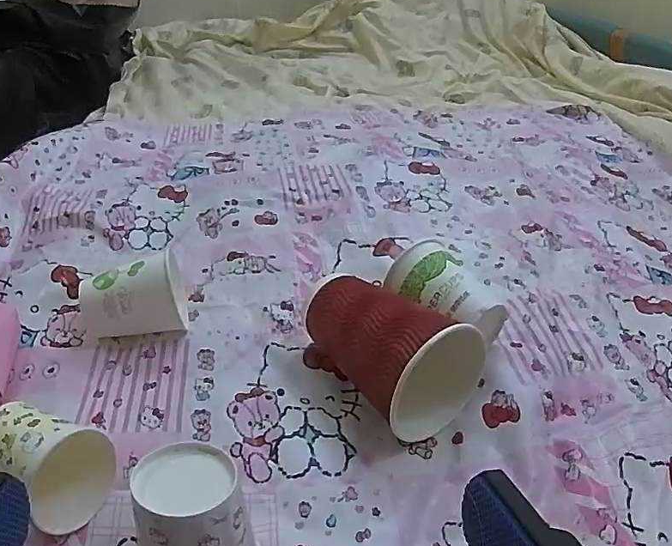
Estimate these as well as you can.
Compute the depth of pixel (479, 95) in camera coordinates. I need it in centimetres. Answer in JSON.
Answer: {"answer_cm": 110.2}
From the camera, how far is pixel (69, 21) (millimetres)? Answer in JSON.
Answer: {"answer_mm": 1049}
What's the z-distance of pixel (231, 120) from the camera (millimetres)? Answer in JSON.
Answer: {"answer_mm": 952}
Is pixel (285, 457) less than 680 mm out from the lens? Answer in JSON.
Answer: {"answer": true}
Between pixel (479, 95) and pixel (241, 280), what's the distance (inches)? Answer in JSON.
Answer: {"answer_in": 32.9}
